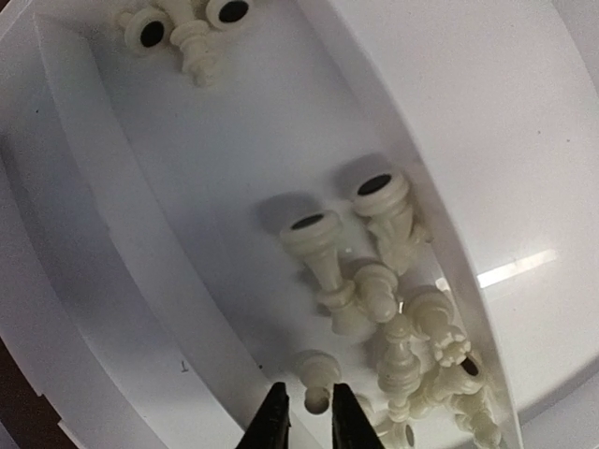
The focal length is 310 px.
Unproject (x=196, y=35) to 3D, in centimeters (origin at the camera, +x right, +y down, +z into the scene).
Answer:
(-3.6, -6.4, 8.3)

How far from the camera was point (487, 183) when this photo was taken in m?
0.096

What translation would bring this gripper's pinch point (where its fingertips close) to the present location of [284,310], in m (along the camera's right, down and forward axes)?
(-0.010, -0.026, 0.016)

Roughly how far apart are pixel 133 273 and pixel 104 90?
77 mm

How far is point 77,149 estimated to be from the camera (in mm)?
73

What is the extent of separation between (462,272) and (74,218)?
15.1 centimetres

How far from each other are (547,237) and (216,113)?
12.9 cm

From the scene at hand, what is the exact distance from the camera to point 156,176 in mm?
103

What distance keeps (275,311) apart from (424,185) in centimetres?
6.6

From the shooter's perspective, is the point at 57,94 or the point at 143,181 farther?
the point at 143,181

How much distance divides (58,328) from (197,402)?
0.074 m

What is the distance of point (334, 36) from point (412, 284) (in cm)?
8.8

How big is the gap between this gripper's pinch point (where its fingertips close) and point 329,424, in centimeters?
3.9

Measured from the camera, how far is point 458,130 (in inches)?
3.67

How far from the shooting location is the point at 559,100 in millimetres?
87

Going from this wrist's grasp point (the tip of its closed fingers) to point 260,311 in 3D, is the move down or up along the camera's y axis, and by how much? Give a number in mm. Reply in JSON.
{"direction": "up", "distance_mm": 25}

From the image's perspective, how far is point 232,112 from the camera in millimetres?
97

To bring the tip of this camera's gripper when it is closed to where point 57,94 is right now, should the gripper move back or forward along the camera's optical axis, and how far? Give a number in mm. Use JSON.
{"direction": "back", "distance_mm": 23}

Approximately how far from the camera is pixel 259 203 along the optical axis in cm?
10.2

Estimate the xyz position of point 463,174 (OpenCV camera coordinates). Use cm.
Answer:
(5.2, -2.0, 9.6)

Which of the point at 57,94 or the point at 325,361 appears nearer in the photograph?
the point at 57,94

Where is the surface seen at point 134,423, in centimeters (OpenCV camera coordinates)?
(-8.6, 9.4, 12.1)

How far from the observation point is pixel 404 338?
9.8 centimetres

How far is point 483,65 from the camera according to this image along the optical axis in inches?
3.45

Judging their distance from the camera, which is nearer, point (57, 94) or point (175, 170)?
point (57, 94)
